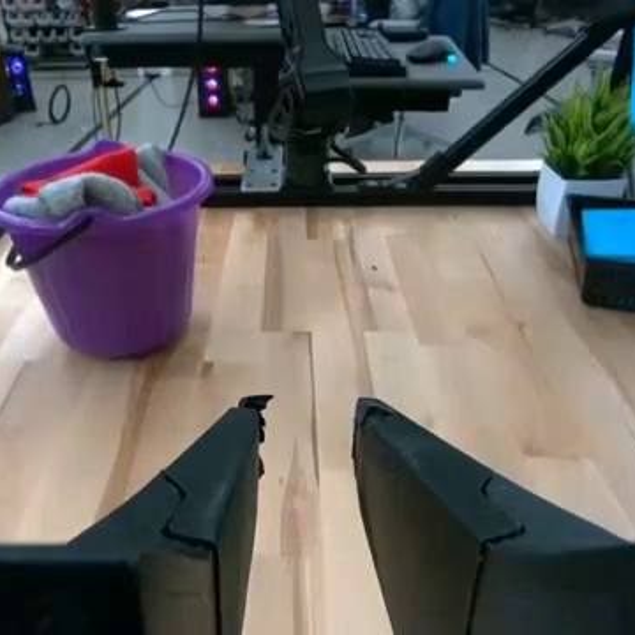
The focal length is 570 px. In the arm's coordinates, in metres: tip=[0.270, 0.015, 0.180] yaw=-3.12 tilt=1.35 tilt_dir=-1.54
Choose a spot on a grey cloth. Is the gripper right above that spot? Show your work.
Grey cloth: at (83, 191)
Spot straight below the gripper: below the image
Offset right in the image: about -0.118 m
Offset up in the image: about 0.255 m
Image right, in the arm's axes = (cos(yaw), sin(yaw)) = (cos(-3.12), sin(-3.12)) = (-1.000, -0.022)
Image up, in the arm's axes = (-sin(yaw), cos(yaw)) = (0.022, -1.000)
Move = offset right * image right + offset up * image up = -0.118 * (-1.000, -0.022) + 0.255 * (0.022, -1.000) = (0.124, -0.252) m
New position = tip + move = (0.270, 0.015) + (0.124, -0.252) = (0.394, -0.237) m
Distance to move = sqrt(0.124^2 + (-0.252)^2) = 0.281 m
Lined up (within 0.02 m)? 0.281 >= 0.02, so no
